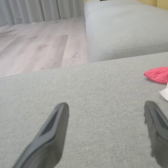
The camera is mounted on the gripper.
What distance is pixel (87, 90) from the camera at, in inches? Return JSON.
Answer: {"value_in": 14.5}
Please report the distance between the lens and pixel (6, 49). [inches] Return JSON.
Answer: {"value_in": 88.4}
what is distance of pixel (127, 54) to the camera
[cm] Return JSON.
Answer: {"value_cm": 71.0}
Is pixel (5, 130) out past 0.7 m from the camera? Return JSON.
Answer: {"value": false}
